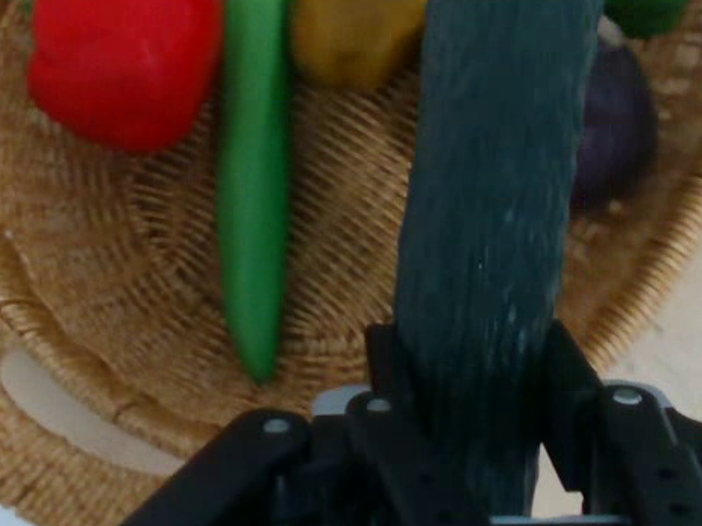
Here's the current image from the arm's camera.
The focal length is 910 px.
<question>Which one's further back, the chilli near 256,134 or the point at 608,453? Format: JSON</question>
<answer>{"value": "chilli near 256,134"}</answer>
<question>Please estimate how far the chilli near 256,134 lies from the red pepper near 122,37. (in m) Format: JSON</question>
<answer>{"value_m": 0.062}</answer>
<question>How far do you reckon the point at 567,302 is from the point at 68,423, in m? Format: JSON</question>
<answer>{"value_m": 0.188}</answer>
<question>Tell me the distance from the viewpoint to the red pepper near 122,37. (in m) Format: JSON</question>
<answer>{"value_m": 0.311}</answer>
